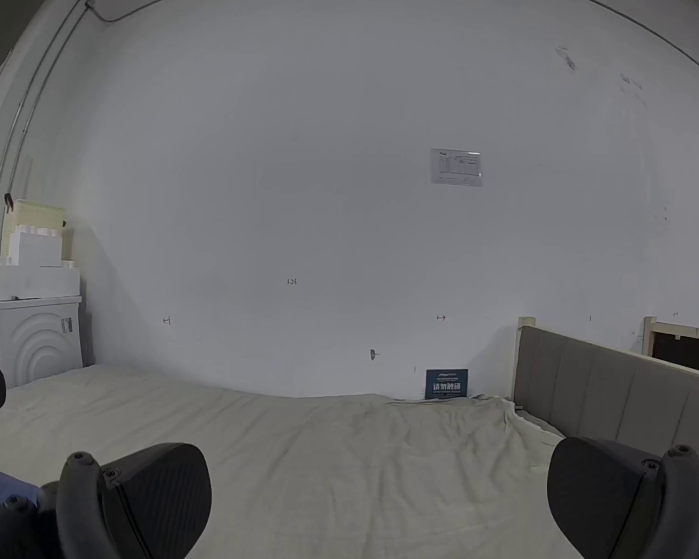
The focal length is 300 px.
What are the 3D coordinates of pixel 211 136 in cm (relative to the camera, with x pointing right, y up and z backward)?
(-68.2, 68.8, -129.3)

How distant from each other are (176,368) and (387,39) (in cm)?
189.7

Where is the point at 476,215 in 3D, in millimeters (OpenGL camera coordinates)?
(518, 269, -1165)

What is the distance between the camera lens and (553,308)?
1.113m

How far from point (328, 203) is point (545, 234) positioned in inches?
37.07

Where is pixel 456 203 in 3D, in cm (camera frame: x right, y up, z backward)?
(43.2, 31.8, -117.5)

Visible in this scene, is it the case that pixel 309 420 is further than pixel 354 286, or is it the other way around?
pixel 354 286

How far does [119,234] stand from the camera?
1.342m

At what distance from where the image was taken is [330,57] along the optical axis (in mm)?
1247

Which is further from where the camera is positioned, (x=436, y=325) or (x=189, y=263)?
(x=189, y=263)

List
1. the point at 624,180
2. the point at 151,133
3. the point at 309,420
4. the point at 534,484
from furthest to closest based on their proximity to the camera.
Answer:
1. the point at 151,133
2. the point at 624,180
3. the point at 309,420
4. the point at 534,484

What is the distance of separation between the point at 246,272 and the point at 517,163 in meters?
1.272

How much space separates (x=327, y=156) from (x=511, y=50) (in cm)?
115.7

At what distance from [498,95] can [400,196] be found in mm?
730

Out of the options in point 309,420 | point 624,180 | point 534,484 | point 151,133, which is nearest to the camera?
point 534,484

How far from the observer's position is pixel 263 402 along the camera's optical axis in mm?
1056

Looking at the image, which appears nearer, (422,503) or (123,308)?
(422,503)

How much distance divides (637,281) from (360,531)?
1.618 meters

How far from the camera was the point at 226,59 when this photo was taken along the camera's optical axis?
1.305m

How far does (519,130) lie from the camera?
114.8cm

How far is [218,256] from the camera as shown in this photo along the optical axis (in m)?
1.269

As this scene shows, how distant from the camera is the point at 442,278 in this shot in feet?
3.848

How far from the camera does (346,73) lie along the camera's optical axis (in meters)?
1.236
